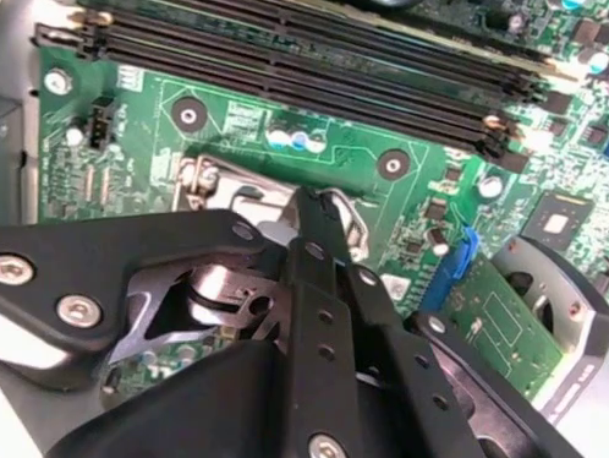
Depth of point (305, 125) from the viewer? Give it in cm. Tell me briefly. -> Seen from the camera, point (305, 125) lies at a depth of 17.2cm.
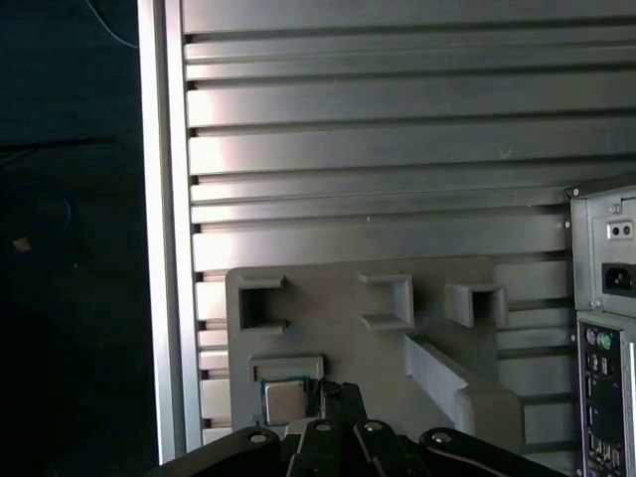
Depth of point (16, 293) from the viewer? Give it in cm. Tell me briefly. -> Seen from the camera, point (16, 293) lies at a depth of 113.8cm.
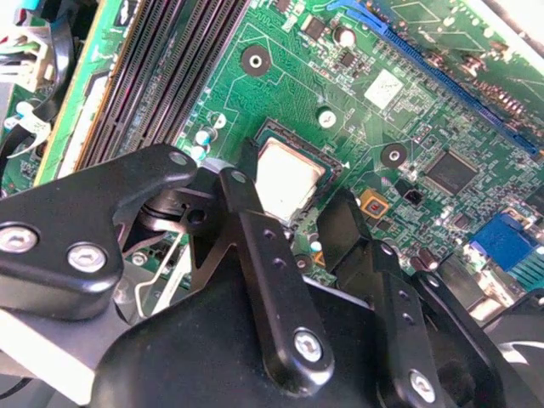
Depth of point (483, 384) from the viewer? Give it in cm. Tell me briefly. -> Seen from the camera, point (483, 384) lies at a depth of 9.0cm.
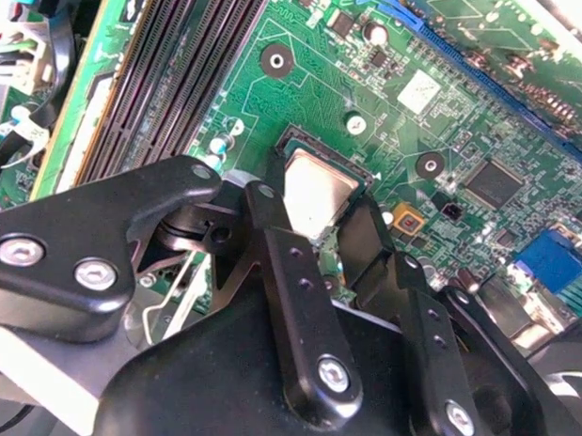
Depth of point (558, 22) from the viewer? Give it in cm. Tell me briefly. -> Seen from the camera, point (558, 22) lies at a depth of 6.5cm.
